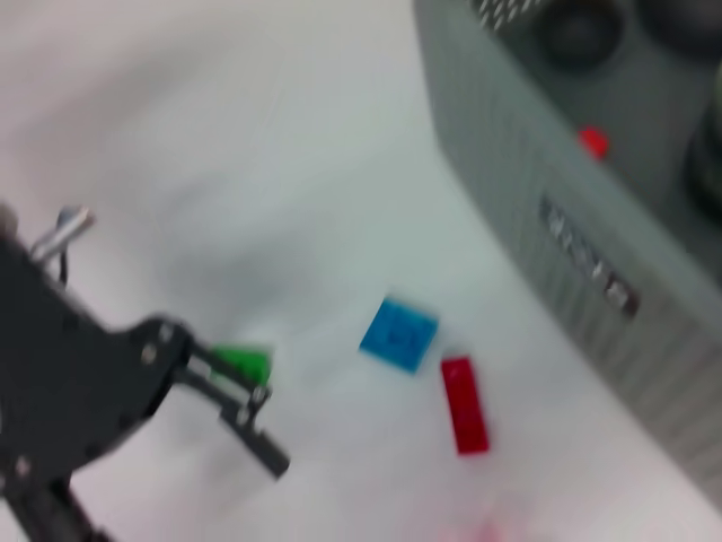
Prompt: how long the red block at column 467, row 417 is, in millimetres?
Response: 47 millimetres.

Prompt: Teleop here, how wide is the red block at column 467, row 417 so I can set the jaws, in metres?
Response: 0.015 metres.

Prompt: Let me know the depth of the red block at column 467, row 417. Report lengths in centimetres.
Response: 34.0 centimetres.

